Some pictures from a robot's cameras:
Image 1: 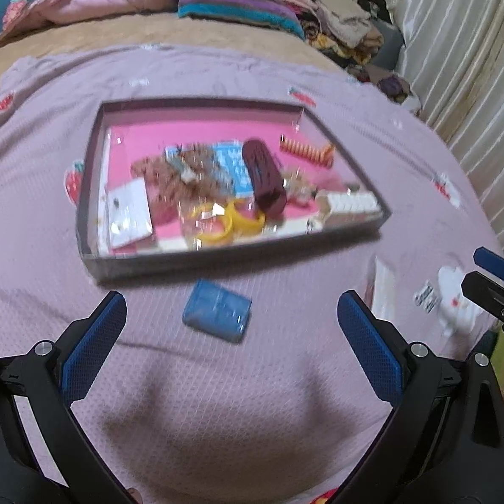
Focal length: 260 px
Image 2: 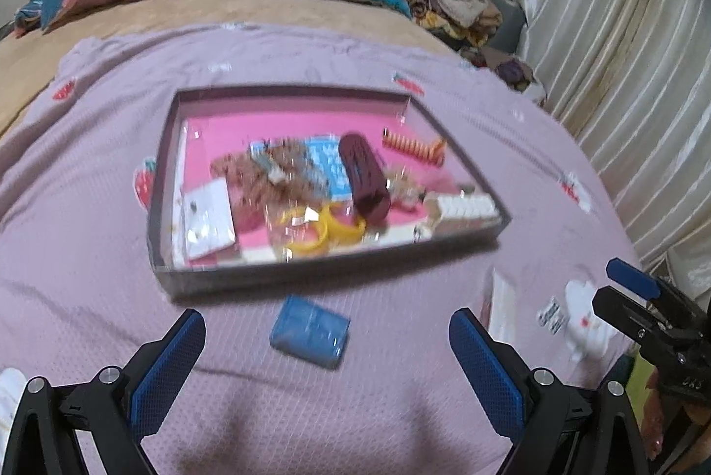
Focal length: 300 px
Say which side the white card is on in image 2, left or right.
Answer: Left
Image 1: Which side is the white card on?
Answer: Left
